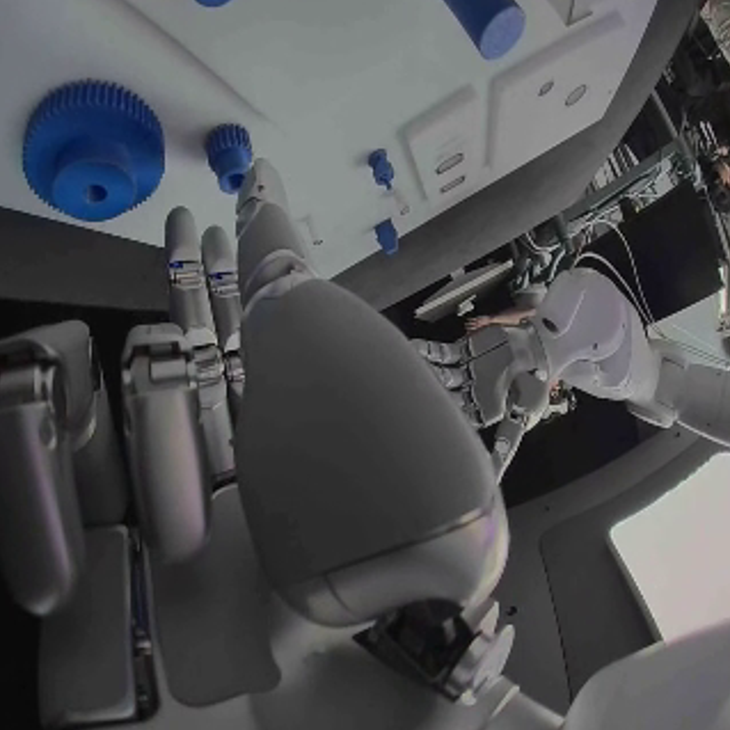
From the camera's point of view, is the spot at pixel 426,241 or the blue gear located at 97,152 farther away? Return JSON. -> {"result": "spot at pixel 426,241"}
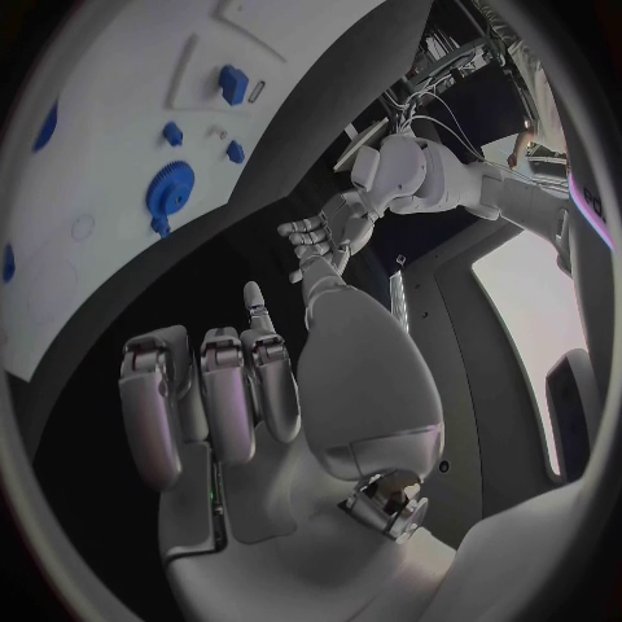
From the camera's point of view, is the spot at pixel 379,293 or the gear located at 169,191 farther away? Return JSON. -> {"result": "spot at pixel 379,293"}
